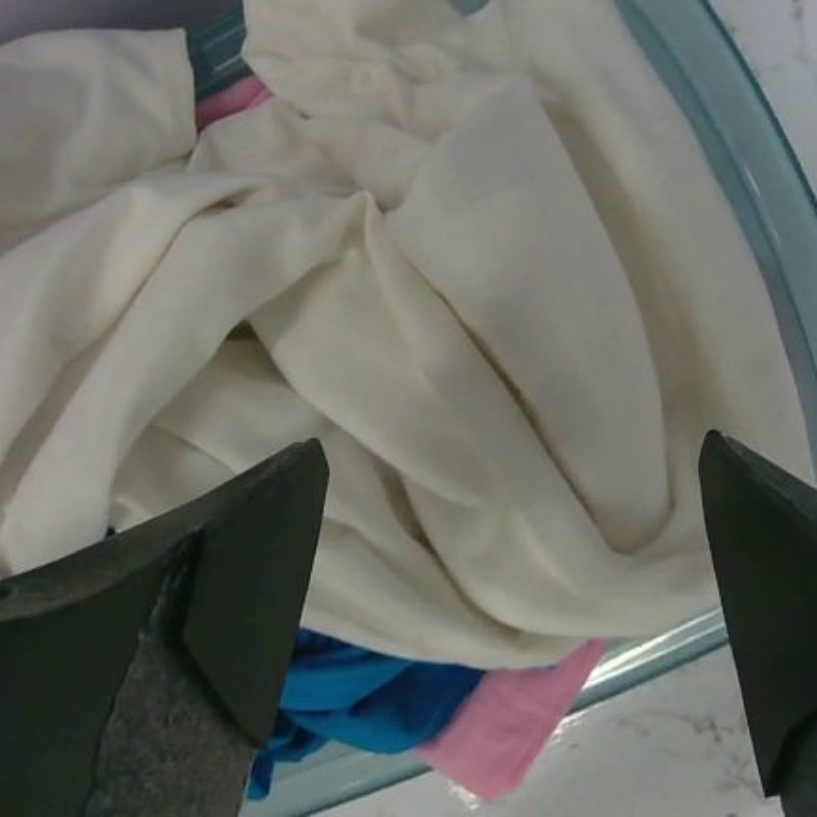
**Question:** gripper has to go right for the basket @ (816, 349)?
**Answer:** yes

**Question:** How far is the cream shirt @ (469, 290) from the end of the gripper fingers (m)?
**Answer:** 0.043 metres in a straight line.

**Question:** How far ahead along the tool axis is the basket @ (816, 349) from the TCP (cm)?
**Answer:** 6.7 centimetres ahead.

